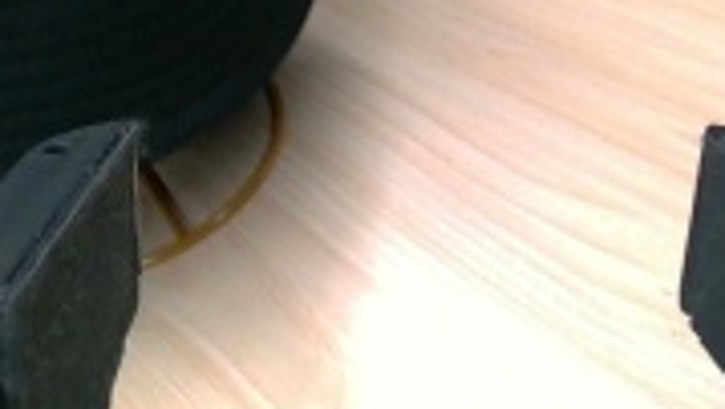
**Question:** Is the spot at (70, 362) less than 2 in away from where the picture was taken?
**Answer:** no

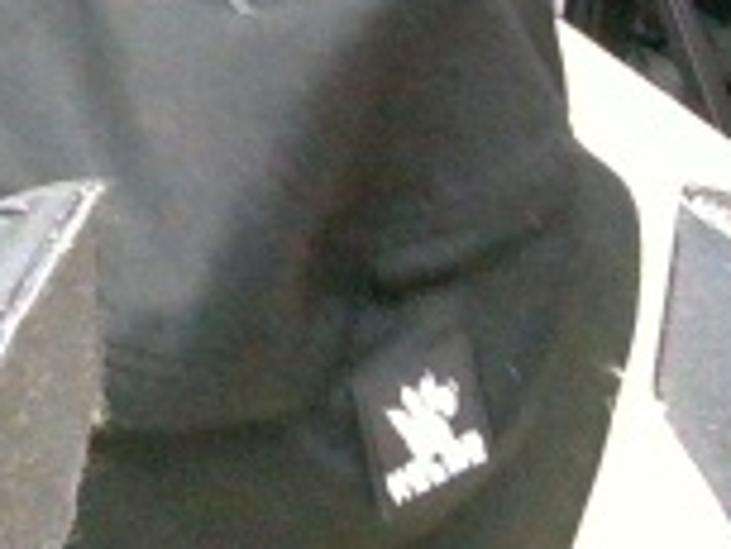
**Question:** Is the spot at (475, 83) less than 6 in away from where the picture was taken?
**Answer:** no

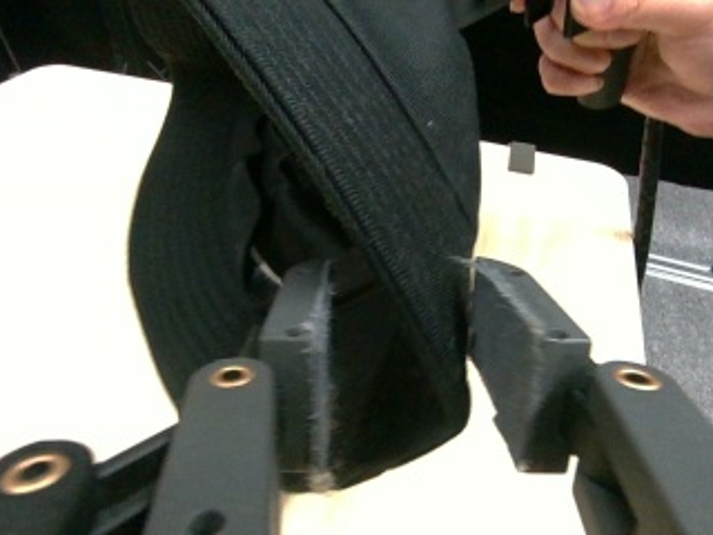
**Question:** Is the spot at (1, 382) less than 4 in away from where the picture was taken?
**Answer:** no

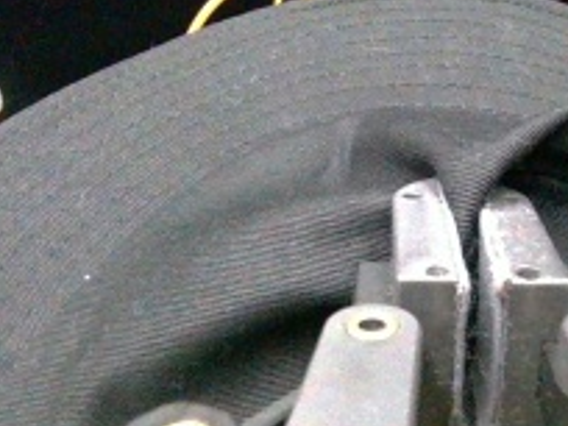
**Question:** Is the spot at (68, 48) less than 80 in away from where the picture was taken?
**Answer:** yes

